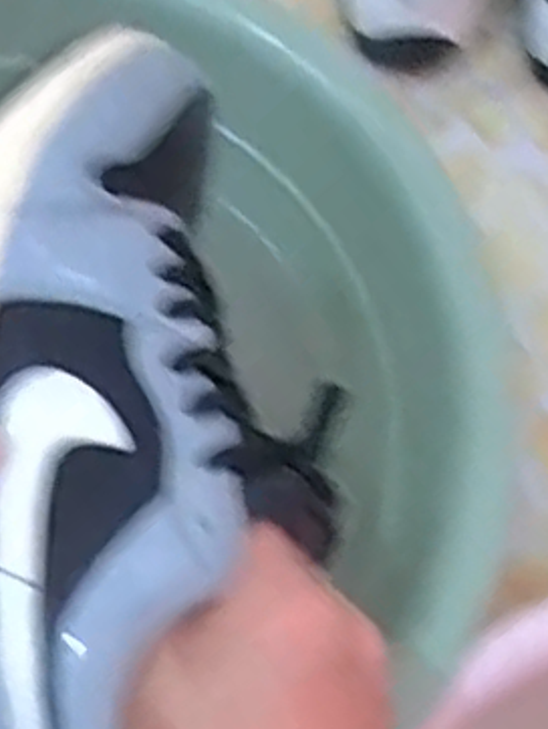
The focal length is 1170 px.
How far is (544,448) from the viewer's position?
2.140ft

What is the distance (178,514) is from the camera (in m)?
0.295

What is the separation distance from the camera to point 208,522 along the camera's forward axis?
0.298 meters

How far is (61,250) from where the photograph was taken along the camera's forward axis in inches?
12.82

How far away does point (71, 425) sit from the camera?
0.994ft

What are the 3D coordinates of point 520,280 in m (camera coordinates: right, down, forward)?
(0.139, -0.046, 0.691)

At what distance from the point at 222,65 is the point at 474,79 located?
0.804ft

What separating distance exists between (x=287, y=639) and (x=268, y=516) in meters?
0.039

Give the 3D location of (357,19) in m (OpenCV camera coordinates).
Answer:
(0.048, -0.203, 0.719)

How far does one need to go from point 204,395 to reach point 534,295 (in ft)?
1.337

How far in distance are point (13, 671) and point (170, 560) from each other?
47 mm

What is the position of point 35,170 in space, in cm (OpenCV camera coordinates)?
(-6.7, -5.4, 32.9)

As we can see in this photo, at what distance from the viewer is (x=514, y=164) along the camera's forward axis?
28.33 inches

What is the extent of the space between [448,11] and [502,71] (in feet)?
0.176

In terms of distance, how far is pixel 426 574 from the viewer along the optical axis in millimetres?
481

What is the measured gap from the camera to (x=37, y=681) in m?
0.277

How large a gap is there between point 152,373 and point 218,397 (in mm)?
20

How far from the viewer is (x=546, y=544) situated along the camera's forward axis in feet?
2.015
